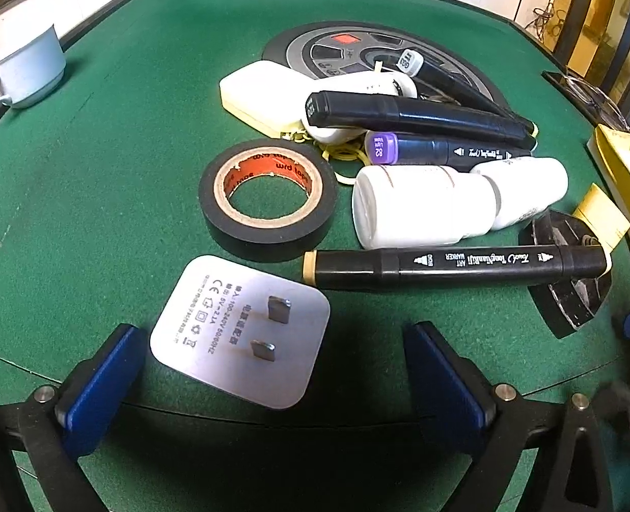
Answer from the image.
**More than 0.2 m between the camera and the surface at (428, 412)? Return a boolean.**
False

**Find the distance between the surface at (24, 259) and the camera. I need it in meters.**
0.114 m.

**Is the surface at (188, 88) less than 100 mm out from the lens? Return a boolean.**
False

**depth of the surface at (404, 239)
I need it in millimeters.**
122 mm.

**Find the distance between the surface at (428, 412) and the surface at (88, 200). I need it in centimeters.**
19.0 cm.

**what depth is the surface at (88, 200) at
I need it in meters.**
0.140 m.

